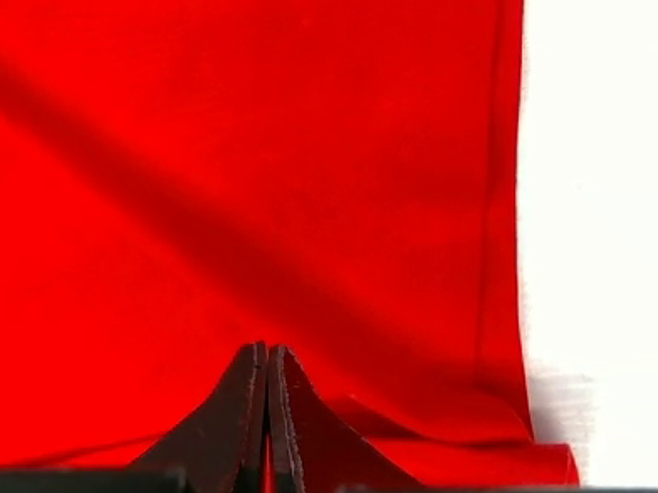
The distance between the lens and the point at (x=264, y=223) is 20.6 centimeters.
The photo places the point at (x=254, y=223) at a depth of 20.6 centimeters.
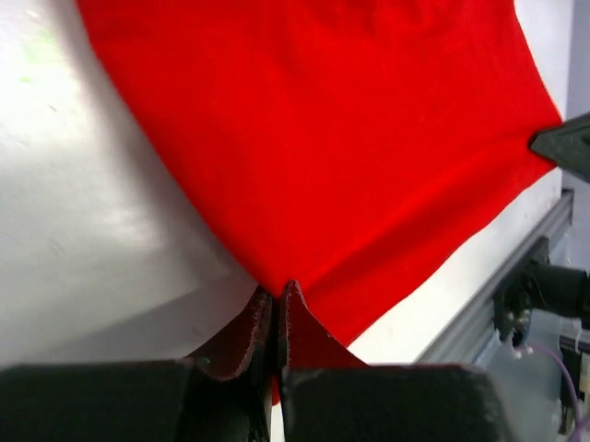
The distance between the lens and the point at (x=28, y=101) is 10.4 centimeters.
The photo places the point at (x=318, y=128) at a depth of 17.6 centimeters.
